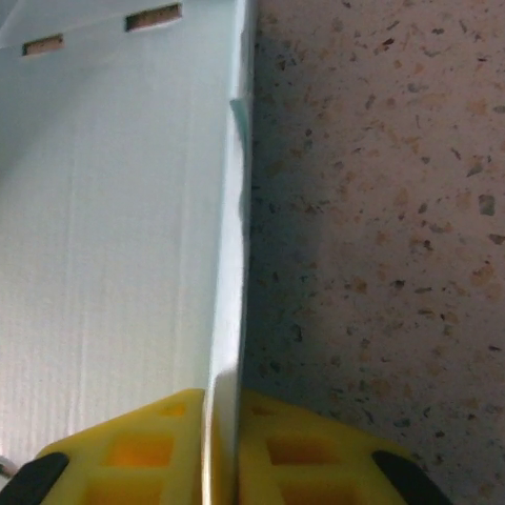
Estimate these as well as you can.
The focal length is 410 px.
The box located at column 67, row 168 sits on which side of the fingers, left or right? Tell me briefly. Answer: Left, I think.
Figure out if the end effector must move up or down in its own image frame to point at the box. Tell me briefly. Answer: Move up in the image.
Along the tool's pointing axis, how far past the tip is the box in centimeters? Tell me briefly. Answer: Something like 5.9cm.
